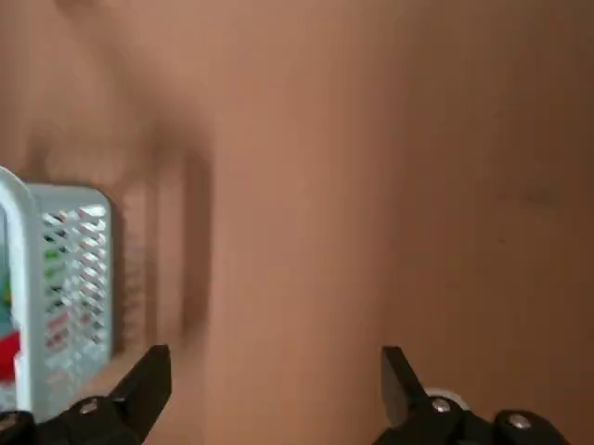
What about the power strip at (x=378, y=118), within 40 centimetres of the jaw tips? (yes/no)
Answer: not in the image
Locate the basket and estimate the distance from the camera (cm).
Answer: (x=65, y=296), 35.3 centimetres
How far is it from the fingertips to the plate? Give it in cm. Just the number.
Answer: plate not found
